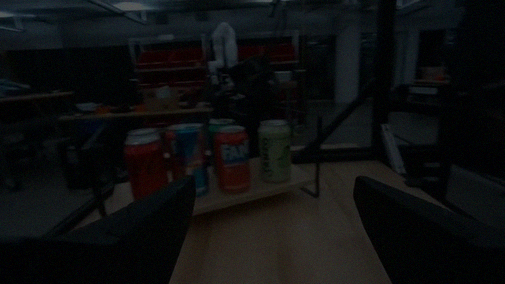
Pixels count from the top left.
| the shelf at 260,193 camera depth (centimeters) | 51 |
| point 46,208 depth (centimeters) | 242 |
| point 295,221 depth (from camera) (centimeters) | 48 |
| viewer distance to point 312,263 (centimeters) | 37 |
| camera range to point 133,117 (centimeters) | 274 |
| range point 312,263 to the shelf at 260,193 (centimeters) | 17 |
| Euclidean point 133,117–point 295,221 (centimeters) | 268 |
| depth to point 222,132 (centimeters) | 47 |
